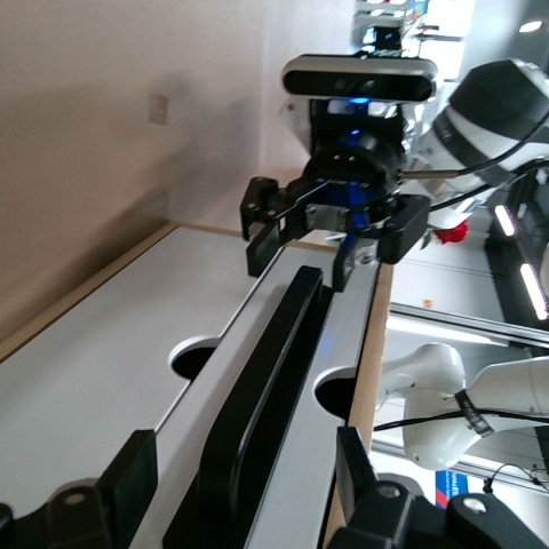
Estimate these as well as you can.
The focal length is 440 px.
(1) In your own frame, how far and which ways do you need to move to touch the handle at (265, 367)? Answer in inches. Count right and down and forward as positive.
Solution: [0.2, -0.8, 1.5]
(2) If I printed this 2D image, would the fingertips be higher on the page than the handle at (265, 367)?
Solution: no
